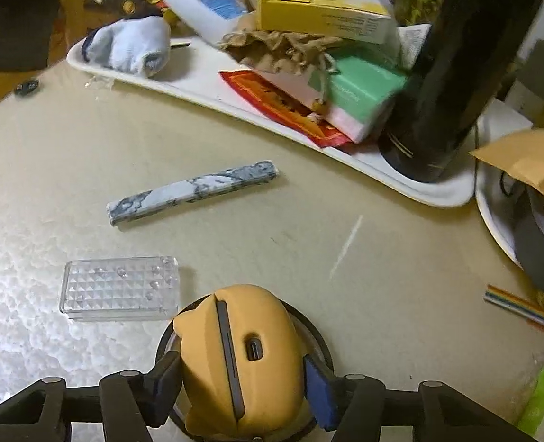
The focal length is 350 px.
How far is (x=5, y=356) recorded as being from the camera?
14.7cm

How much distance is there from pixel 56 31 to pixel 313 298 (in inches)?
24.67

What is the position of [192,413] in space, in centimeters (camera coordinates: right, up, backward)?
(-2.9, -7.1, -11.6)

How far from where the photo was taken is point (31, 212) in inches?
8.10

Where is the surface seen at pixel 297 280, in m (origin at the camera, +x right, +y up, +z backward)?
(0.015, -0.035, -0.205)

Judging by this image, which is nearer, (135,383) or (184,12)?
(135,383)

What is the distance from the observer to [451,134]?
0.24 m

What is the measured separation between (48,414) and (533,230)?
10.62 inches

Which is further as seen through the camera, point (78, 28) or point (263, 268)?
point (78, 28)

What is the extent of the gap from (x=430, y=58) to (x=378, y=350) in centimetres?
19.8

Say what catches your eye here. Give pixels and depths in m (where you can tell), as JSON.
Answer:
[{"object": "dark round dish", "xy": [320, 342], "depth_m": 0.176}, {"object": "marbled stick", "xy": [193, 190], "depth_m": 0.221}, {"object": "clear plastic box", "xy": [120, 288]}, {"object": "yellow rubbery case", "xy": [242, 349], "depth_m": 0.120}]

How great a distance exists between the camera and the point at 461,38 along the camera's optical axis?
18.5 cm

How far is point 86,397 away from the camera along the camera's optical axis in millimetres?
72

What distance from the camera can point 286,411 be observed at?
111 mm

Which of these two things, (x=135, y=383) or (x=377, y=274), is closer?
(x=135, y=383)

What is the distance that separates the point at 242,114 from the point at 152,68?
0.338 feet

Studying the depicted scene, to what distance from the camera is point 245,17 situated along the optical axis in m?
0.26

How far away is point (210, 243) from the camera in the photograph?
212mm
